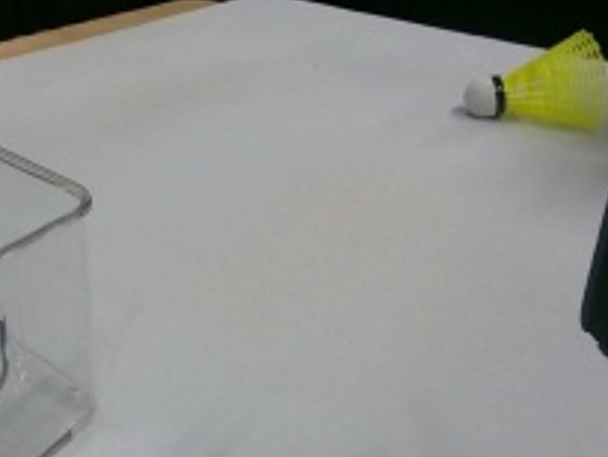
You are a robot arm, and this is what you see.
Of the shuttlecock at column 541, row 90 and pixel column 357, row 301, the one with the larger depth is the shuttlecock at column 541, row 90.
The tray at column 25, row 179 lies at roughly 0.173 meters from the camera.
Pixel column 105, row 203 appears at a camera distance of 0.308 meters.
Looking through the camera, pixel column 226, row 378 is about 0.225 meters away.
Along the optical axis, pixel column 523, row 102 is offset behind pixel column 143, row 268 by 0.180 meters.
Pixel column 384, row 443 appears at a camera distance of 0.213 meters.
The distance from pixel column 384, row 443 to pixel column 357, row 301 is 0.070 meters.
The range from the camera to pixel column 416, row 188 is 0.362 meters.
